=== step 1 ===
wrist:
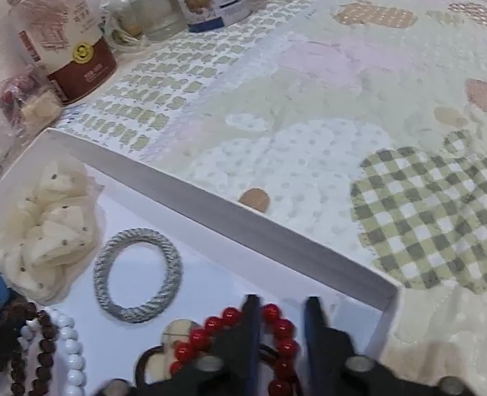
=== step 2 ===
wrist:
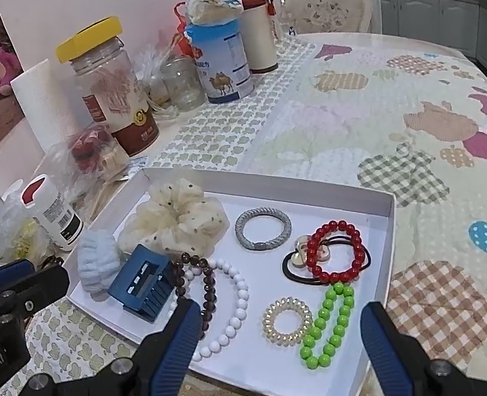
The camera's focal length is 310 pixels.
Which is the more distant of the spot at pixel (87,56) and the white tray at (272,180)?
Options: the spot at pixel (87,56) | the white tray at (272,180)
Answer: the spot at pixel (87,56)
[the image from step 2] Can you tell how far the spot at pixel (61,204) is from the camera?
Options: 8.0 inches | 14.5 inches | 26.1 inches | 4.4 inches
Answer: 14.5 inches
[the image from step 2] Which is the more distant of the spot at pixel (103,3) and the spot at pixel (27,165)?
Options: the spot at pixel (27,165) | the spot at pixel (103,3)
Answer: the spot at pixel (103,3)
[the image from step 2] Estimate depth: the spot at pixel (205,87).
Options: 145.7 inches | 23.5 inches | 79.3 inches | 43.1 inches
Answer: 23.5 inches
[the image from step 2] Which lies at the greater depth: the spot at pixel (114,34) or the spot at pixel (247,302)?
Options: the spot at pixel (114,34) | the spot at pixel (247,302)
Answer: the spot at pixel (114,34)
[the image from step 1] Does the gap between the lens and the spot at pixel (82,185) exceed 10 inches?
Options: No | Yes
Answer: No
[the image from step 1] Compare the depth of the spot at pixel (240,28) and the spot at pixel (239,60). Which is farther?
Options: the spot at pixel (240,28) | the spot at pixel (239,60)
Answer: the spot at pixel (240,28)
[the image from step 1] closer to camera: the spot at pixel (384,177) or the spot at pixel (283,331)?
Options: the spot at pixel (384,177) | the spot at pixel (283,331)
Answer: the spot at pixel (283,331)
